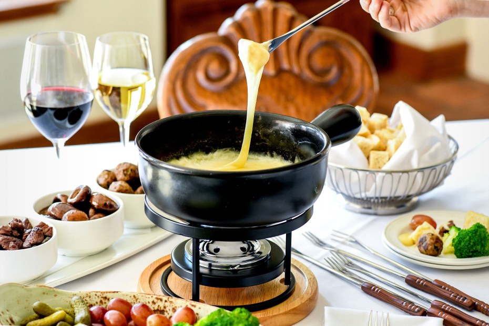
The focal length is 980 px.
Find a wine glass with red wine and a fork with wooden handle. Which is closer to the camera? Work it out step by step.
Wine glass with red wine: at (56, 84), depth ≈ 130.5 cm
Fork with wooden handle: at (407, 277), depth ≈ 116.8 cm
Depths: 116.8 < 130.5
Closer: fork with wooden handle
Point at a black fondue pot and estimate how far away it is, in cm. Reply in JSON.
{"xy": [240, 185], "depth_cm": 102.1}
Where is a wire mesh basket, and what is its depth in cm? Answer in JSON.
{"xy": [386, 185], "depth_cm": 132.7}
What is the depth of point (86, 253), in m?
1.208
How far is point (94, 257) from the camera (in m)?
1.216
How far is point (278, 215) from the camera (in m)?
1.052
